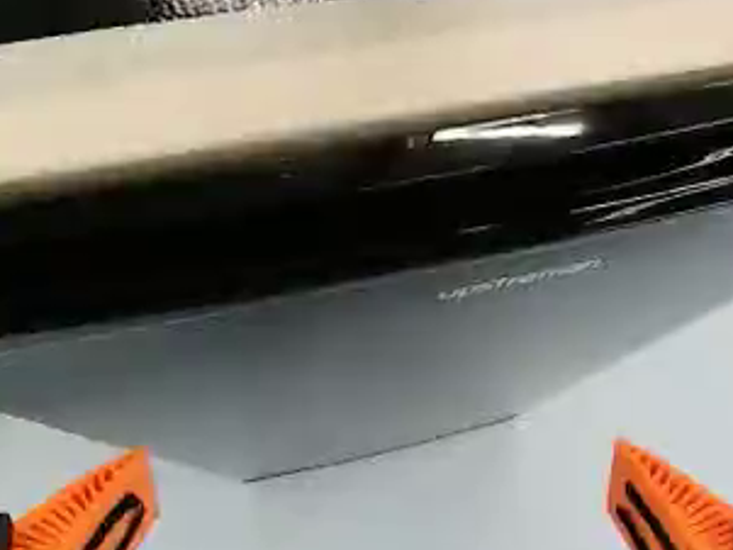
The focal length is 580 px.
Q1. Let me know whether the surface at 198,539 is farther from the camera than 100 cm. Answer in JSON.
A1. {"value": false}

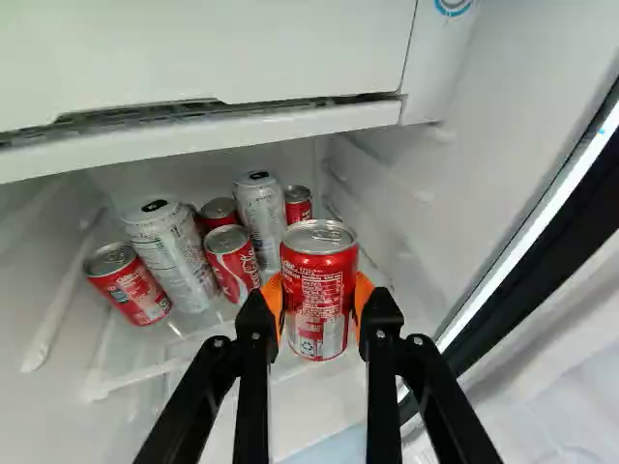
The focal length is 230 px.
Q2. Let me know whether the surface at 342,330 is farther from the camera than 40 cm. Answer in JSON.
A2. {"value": false}

